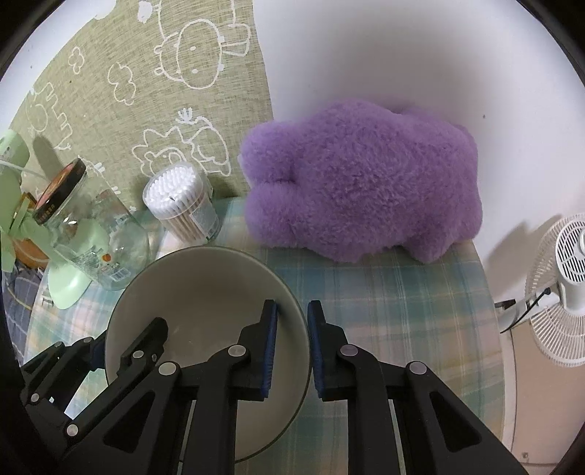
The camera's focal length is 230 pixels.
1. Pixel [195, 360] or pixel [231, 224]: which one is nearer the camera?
pixel [195, 360]
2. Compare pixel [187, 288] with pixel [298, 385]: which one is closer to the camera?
pixel [298, 385]
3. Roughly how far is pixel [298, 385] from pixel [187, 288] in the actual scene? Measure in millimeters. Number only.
99
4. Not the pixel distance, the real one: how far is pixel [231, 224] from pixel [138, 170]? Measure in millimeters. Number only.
150
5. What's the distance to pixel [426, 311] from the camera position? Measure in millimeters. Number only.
158
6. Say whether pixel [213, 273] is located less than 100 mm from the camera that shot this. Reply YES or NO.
NO.
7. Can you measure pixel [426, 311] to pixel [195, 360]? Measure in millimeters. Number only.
186
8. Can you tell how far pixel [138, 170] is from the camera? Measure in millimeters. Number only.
224
